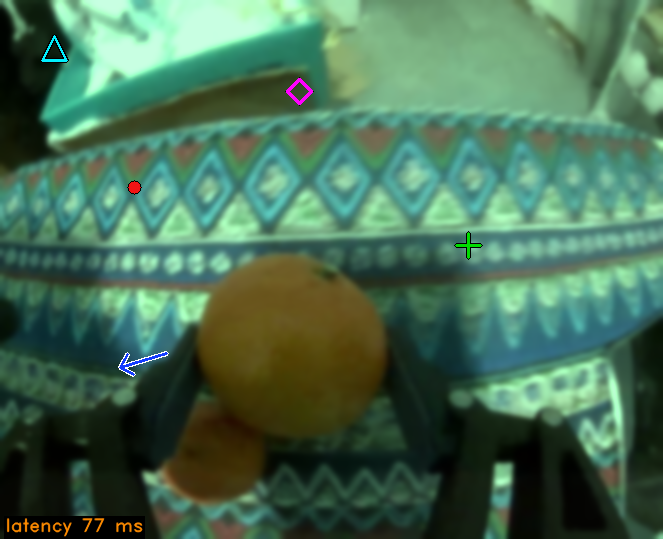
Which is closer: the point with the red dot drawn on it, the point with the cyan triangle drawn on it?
the point with the red dot drawn on it
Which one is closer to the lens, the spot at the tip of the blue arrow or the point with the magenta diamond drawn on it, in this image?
the spot at the tip of the blue arrow
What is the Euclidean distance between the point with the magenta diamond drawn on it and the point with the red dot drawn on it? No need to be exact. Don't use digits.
twenty-four centimetres
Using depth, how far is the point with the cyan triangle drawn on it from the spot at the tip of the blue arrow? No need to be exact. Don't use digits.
fifty-one centimetres
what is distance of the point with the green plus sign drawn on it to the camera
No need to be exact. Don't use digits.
sixteen centimetres
